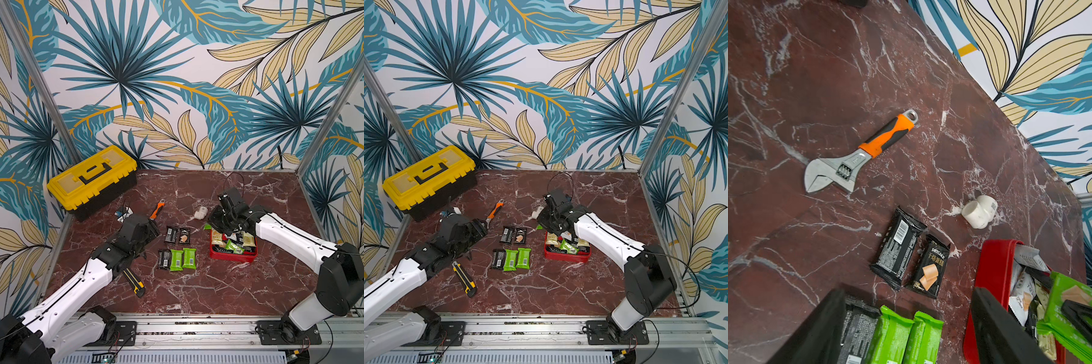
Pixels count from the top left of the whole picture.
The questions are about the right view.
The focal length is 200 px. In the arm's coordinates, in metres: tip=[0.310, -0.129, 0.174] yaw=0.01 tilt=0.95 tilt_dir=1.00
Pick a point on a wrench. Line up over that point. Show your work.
Wrench: at (857, 154)
Spot straight below the gripper: (817, 266)
Error right in the image ≈ 0.032 m
Error up in the image ≈ 0.125 m
Image right, in the arm's axes = (cos(yaw), sin(yaw)) = (cos(0.01), sin(0.01)) = (1.000, 0.010)
Image up, in the arm's axes = (-sin(yaw), cos(yaw)) = (-0.010, 1.000)
Move = error right * image right + error up * image up = 0.032 * (1.000, 0.010) + 0.125 * (-0.010, 1.000) = (0.031, 0.125) m
Goal = tip + move = (0.310, -0.129) + (0.031, 0.125) = (0.341, -0.004) m
Distance to move = sqrt(0.031^2 + 0.125^2) = 0.129 m
Already lined up (within 0.02 m)? 0.129 >= 0.02, so no
